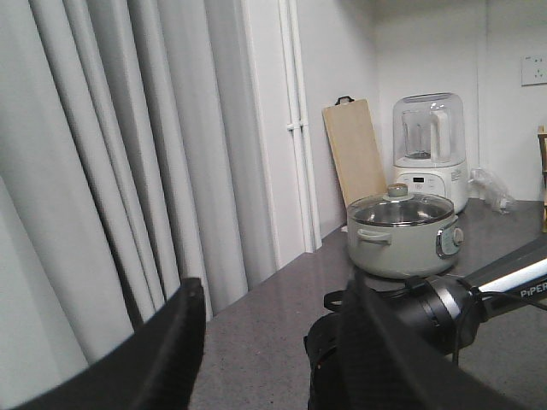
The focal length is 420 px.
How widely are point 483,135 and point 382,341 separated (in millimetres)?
1448

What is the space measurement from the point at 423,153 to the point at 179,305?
1319mm

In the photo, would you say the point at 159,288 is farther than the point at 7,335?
Yes

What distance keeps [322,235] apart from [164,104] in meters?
0.645

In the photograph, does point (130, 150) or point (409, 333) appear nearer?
point (409, 333)

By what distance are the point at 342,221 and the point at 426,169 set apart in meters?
0.294

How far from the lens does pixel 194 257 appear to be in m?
0.841

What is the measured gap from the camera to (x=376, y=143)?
143.1 centimetres

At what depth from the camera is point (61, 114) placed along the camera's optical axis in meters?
0.632

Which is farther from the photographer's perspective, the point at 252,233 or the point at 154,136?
the point at 252,233

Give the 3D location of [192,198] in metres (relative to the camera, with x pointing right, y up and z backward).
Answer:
(-0.160, -0.021, -0.829)

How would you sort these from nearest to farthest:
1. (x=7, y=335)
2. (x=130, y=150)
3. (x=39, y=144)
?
(x=7, y=335), (x=39, y=144), (x=130, y=150)

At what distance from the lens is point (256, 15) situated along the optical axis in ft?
3.144

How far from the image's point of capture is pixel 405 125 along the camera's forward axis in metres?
1.339

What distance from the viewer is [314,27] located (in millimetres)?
1147

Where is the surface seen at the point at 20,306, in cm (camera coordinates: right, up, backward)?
(-33.7, -15.8, -56.7)

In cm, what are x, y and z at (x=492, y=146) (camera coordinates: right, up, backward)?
(69.9, 13.3, -135.9)

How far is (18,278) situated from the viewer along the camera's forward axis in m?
0.560

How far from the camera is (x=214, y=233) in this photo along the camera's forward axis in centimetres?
89.4

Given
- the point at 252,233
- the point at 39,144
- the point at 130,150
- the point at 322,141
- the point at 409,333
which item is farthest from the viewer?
the point at 322,141

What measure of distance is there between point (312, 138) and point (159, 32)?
0.539 m

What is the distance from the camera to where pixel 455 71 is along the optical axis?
1.362m

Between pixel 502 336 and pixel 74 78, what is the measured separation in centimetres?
78.9
